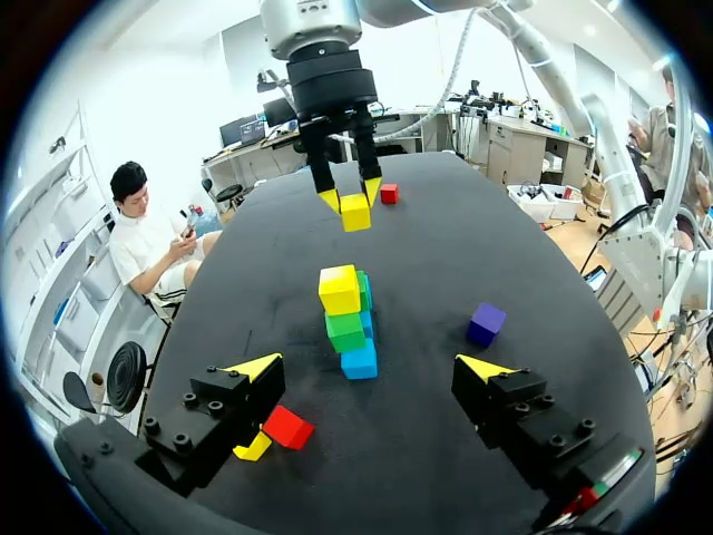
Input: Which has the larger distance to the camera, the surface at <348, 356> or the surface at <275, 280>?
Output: My answer is the surface at <275, 280>.
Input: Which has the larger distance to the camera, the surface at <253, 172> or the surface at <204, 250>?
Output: My answer is the surface at <253, 172>.
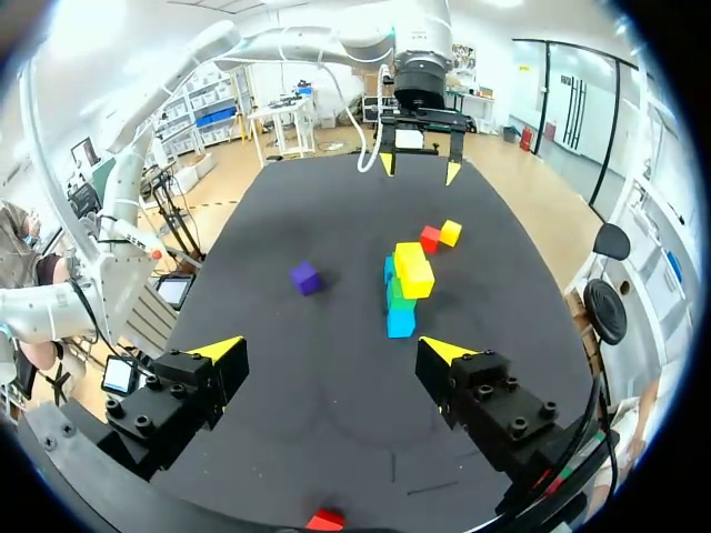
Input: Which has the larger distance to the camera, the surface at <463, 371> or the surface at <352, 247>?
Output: My answer is the surface at <352, 247>.
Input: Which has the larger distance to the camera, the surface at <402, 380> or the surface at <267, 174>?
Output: My answer is the surface at <267, 174>.
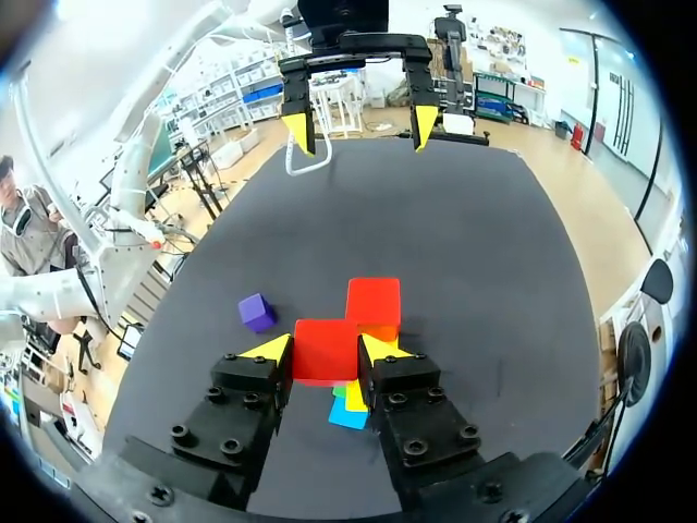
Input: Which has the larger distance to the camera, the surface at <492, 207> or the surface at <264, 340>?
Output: My answer is the surface at <492, 207>.
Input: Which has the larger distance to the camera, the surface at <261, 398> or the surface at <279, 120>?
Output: My answer is the surface at <279, 120>.
